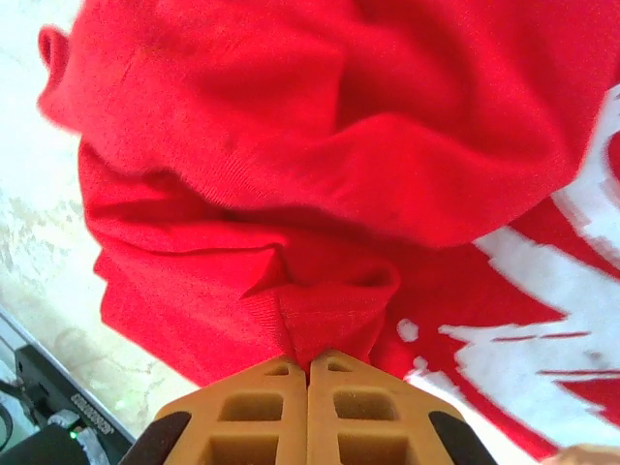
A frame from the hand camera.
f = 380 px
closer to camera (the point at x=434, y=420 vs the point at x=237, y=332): The point at x=434, y=420.
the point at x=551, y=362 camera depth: 8.8 centimetres.
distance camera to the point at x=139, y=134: 7.7 centimetres.
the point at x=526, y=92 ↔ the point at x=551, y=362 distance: 6.1 centimetres.
